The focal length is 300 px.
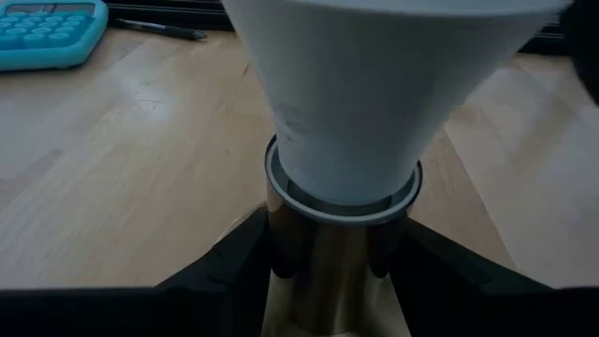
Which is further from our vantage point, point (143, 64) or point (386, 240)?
point (143, 64)

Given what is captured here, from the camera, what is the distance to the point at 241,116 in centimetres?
23.6

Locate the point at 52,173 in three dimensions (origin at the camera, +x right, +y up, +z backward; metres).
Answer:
(-0.150, -0.001, -0.181)

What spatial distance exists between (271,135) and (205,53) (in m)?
0.166

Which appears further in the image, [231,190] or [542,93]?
[542,93]

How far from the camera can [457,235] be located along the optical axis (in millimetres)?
160

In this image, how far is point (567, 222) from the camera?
17.0 centimetres

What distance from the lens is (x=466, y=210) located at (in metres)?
0.174

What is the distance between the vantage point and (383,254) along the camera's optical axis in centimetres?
7.9

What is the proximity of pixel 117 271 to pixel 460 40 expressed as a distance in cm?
15.5

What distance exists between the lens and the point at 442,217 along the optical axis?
169 mm

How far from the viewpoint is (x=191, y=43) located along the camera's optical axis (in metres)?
0.345

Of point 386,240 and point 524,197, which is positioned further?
point 524,197

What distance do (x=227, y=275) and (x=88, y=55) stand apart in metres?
0.330

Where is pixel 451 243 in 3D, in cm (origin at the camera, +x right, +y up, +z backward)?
(3.9, -1.9, -7.8)

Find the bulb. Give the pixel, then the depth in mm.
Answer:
[375,84], 45 mm

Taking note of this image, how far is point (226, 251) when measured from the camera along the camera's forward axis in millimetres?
73
